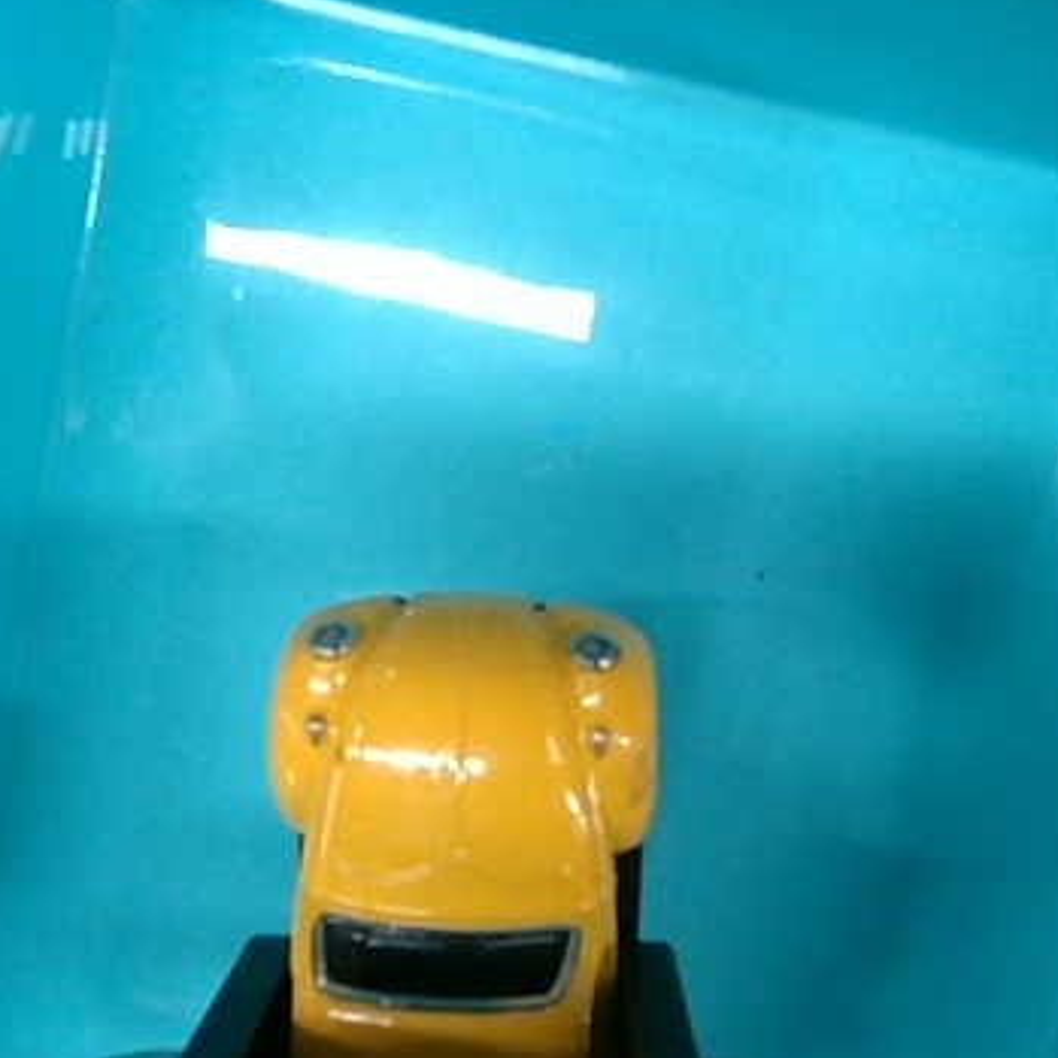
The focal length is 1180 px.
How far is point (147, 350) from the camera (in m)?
0.220
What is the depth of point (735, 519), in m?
0.223
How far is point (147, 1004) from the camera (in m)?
0.245
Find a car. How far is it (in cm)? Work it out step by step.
Location: (456, 910)
Opposite edges: (289, 956), (626, 956)
Apparent size = 626 - 289 = 337 px
Real size ≈ 3.9 cm
Distance from the camera = focal length × real size / apparent size = 1180 × 3.9 / 337 = 13.7 cm
